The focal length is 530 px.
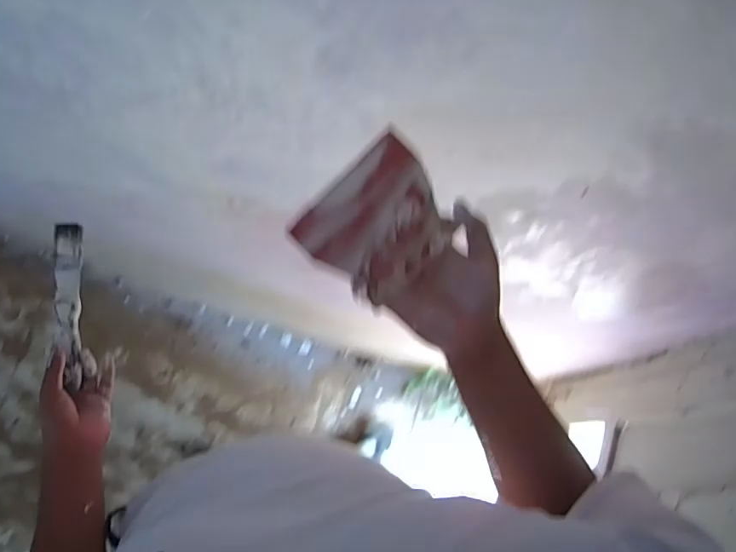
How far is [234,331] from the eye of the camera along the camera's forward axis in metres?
1.493

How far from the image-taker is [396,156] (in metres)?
0.435

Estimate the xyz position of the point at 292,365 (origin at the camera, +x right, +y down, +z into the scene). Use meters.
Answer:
(-0.214, 0.263, 1.522)

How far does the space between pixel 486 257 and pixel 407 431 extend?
3.949 ft

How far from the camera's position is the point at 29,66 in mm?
515

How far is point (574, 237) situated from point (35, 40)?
0.726 metres

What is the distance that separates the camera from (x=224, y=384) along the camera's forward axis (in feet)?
4.773

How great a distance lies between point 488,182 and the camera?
1.974 ft

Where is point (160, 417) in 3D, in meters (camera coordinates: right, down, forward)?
(-0.555, 0.413, 1.353)

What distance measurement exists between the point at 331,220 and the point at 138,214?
0.647 m

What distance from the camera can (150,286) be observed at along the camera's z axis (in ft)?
4.524

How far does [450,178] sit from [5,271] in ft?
4.632

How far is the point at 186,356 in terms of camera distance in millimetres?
1429

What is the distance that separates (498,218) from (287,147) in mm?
284

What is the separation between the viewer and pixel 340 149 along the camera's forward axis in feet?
1.942

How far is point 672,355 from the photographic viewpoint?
1044 millimetres

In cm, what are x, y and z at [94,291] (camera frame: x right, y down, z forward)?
(-77.2, 6.1, 135.2)
